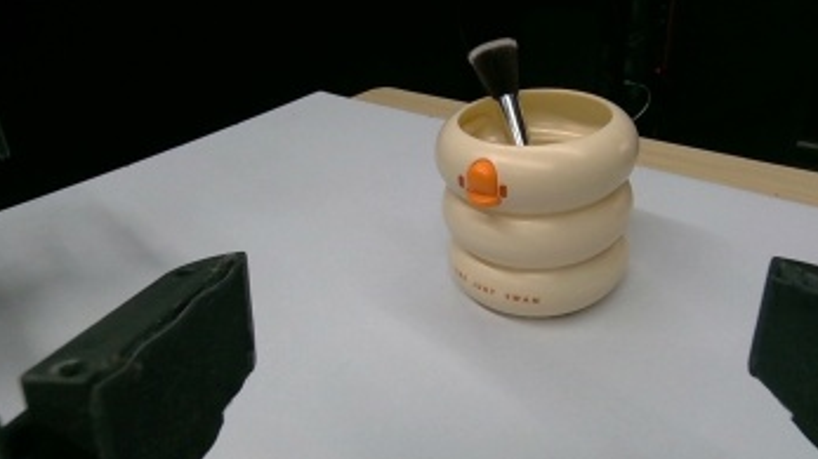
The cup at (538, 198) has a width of 3.7in.
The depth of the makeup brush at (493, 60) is 10.9in.
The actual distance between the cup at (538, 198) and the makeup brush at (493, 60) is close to 3.6in.
